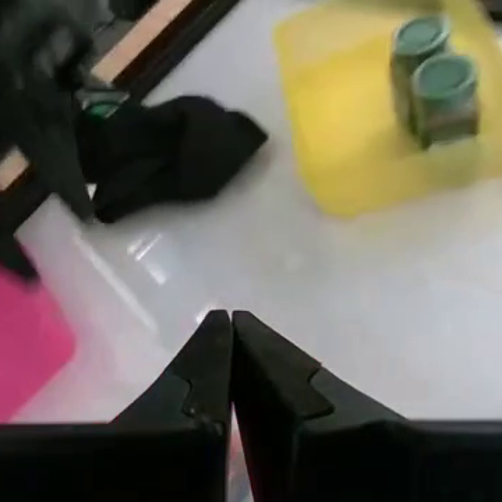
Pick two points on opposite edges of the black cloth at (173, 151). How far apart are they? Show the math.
Real size ~ 12.1 cm
Edges: (162, 103), (186, 201)
Size in the image = sqrt((186 - 162)**2 + (201 - 103)**2) = 101 px
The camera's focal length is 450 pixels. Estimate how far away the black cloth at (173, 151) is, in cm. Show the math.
Depth = focal length * real size / size in the image = 450 * 12.1 / 101 = 53.9 cm
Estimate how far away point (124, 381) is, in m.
0.468
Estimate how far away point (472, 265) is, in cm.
36.9
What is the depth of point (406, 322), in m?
0.371
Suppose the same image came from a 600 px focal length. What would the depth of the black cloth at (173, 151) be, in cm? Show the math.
Depth = focal length * real size / size in the image = 600 * 12.1 / 101 = 71.9 cm
